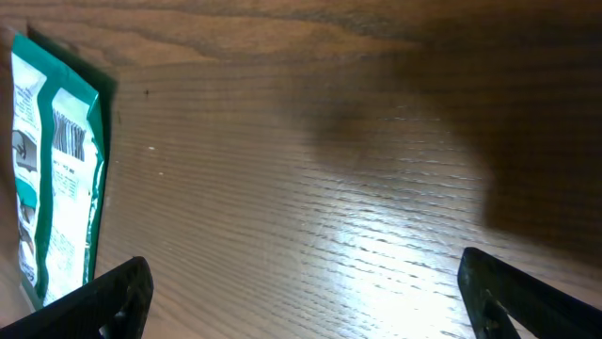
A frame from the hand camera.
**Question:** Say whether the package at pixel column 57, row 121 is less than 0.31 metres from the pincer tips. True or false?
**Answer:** True.

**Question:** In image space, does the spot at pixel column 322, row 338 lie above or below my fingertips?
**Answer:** Below.

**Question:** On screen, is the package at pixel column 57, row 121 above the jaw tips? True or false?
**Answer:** True.

